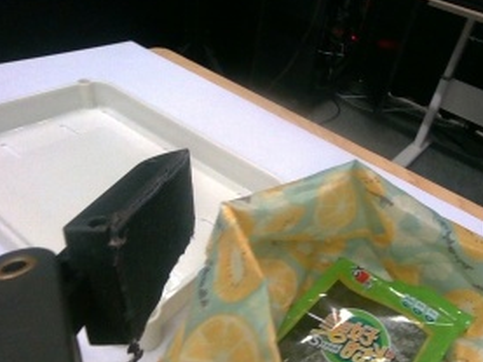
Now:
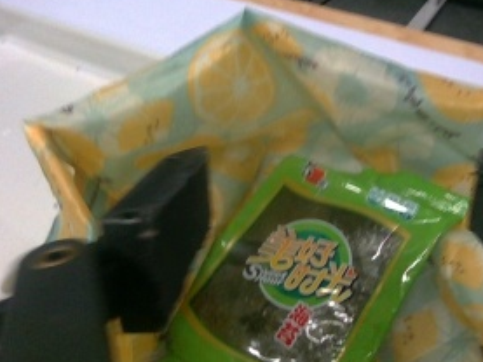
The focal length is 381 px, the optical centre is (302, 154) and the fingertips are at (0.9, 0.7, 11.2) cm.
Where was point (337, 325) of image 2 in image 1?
out of view
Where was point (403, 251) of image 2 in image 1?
[428, 344]
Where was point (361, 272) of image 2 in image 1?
[397, 354]
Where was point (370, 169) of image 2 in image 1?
[399, 280]
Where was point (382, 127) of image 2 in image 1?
[420, 252]
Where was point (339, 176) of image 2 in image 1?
[380, 281]
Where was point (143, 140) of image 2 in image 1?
[279, 228]
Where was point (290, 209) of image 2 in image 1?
[342, 298]
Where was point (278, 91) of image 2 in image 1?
[356, 213]
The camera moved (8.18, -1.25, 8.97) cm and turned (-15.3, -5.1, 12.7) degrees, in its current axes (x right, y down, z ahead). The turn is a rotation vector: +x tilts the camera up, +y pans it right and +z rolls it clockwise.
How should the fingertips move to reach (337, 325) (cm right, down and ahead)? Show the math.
In image 1: out of view, so can't triangulate
Depth by eye ≈ 17.5 cm
Right of the camera = (x - centre x) * depth / focal length = (337 - 302) * 17.5 / 381 = 1.6 cm
Down from the camera = (y - centre y) * depth / focal length = (325 - 154) * 17.5 / 381 = 7.9 cm
From the fingertips = (right, down, depth) - fingertips = (1.6, 7.9, 17.5) - (0.9, 0.7, 11.2) = (0.7, 7.2, 6.3) cm
Between the fingers? no
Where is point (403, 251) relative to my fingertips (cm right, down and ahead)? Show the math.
In image 1: (428, 344)
Lens distortion: small
With the camera's turn undone = (428, 344) rotated by (15.3, 5.1, -12.7) degrees = (481, 201)
Parallax in x = 481 - 403 = 78 px
Pixels from centre = 481 - 302 = 179 px
Depth = (focal length * move right - pixels from centre * move ahead) / parallax = (381 * 8.18 - 179 * 8.97) / 78 = (3116.58 - 1605.63) / 78 = 1510.95 / 78 = 19.4 cm
Right of the camera = (x - centre x) * depth / focal length = (403 - 302) * 19.4 / 381 = 5.1 cm
Down from the camera = (y - centre y) * depth / focal length = (251 - 154) * 19.4 / 381 = 4.9 cm
From the fingertips = (right, down, depth) - fingertips = (5.1, 4.9, 19.4) - (0.9, 0.7, 11.2) = (4.2, 4.2, 8.2) cm
Between the fingers? no
